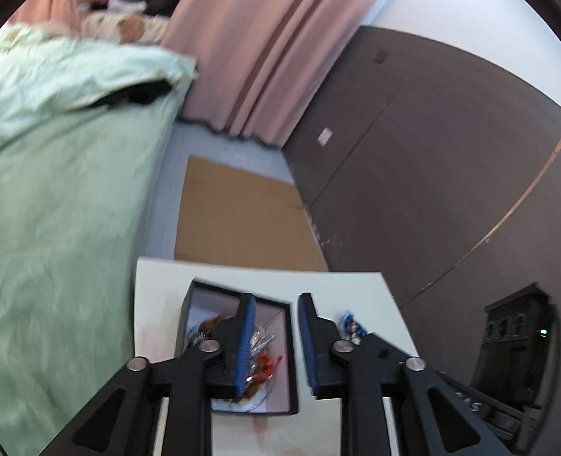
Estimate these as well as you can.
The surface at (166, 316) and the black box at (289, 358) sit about 5.2 in from each other.
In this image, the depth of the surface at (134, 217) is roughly 11.4 in.
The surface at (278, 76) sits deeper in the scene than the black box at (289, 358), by 42.3 in.
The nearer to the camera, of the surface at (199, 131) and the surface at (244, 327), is the surface at (244, 327).
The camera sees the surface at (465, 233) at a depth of 23.2 in.
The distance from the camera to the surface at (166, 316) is 8.6 in.
